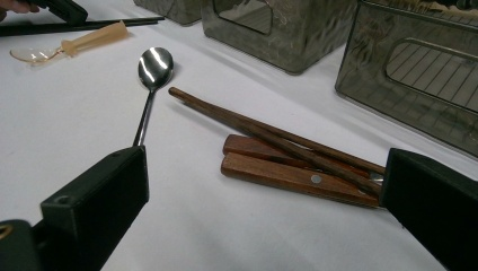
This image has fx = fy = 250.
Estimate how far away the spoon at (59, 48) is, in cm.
29.4
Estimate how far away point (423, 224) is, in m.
0.074
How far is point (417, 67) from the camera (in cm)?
23.1
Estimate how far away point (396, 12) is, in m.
0.152
